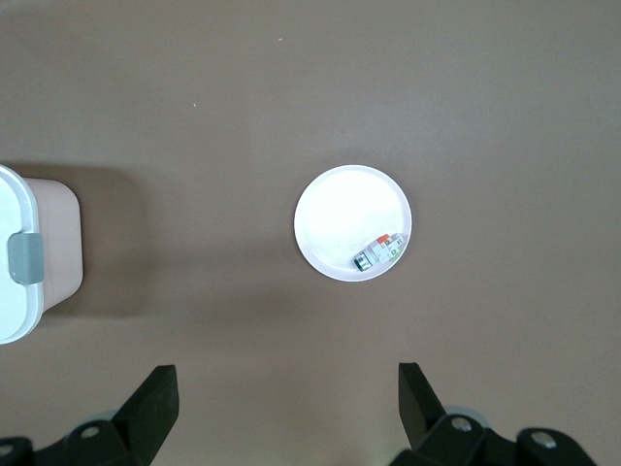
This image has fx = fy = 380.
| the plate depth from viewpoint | 23.6 inches |
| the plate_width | 7.3 inches |
